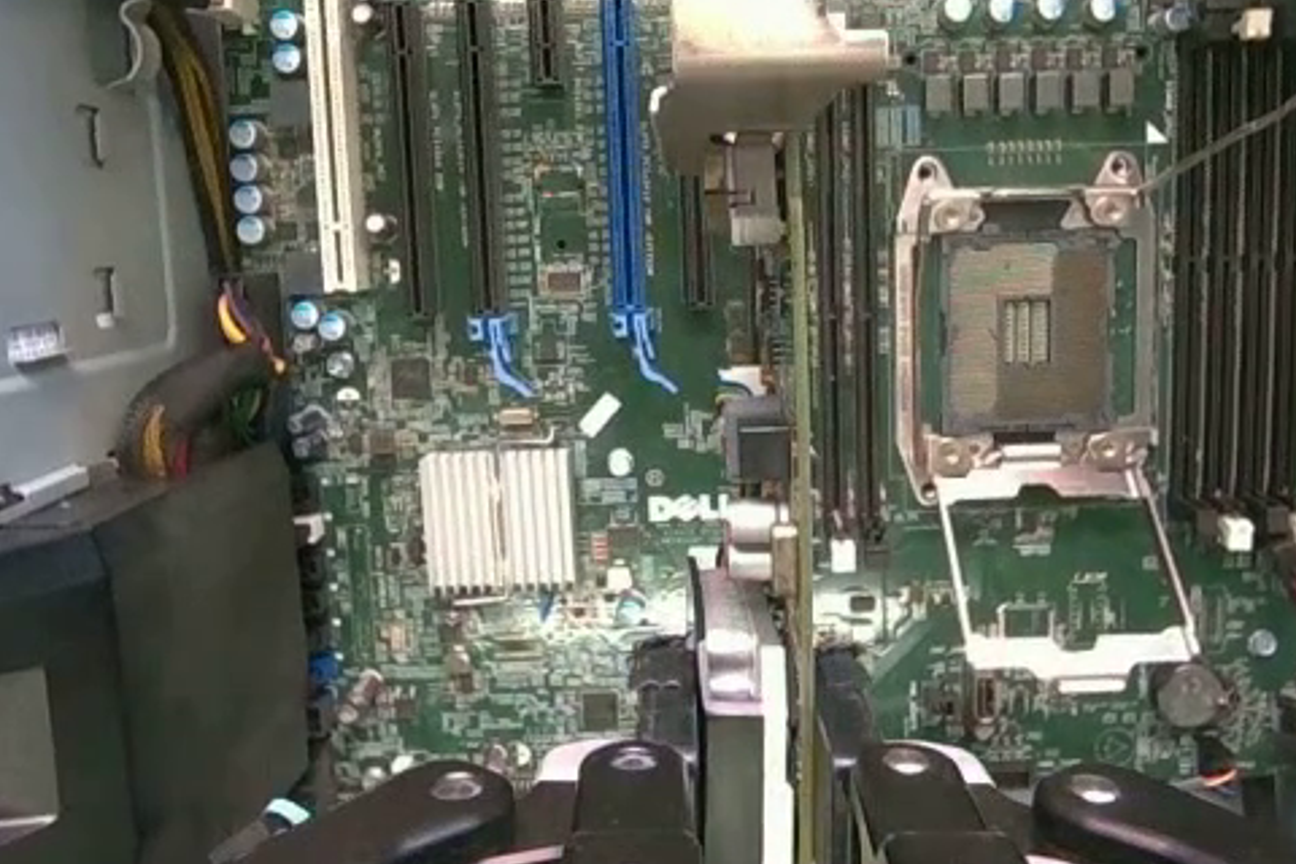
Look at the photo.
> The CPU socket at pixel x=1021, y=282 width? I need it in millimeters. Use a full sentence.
From the image, the width of the CPU socket at pixel x=1021, y=282 is estimated at 76mm.
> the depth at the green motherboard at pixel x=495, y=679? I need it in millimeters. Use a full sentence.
The picture puts the green motherboard at pixel x=495, y=679 at a depth of 326mm.
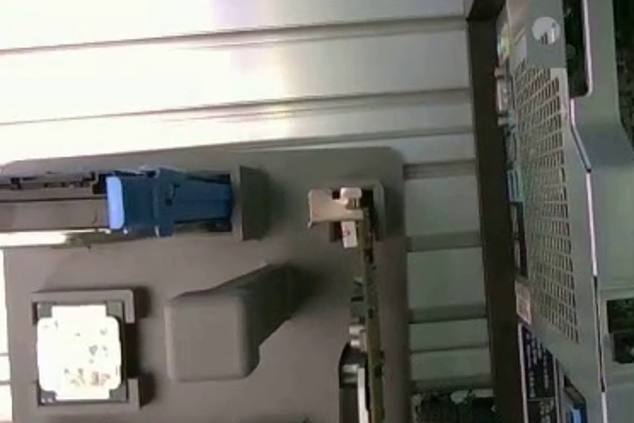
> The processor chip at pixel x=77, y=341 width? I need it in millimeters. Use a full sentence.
From the image, the width of the processor chip at pixel x=77, y=341 is estimated at 44mm.
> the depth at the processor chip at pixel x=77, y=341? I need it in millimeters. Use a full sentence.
The picture puts the processor chip at pixel x=77, y=341 at a depth of 349mm.
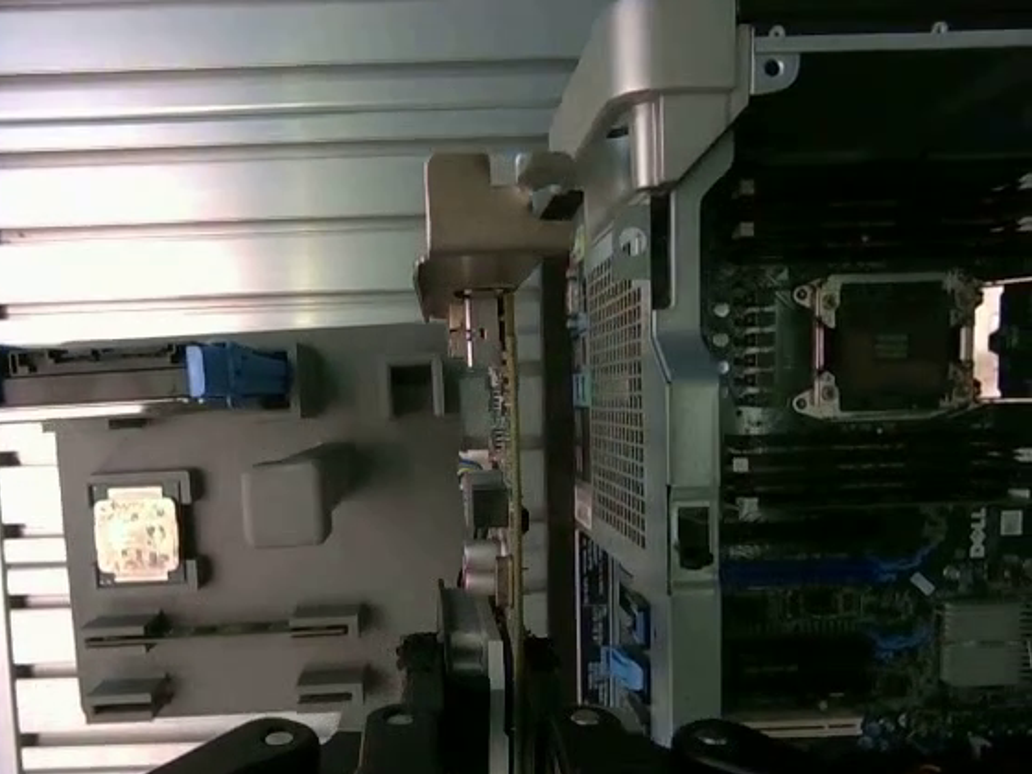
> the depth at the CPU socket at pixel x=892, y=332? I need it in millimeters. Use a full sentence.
The picture puts the CPU socket at pixel x=892, y=332 at a depth of 369mm.
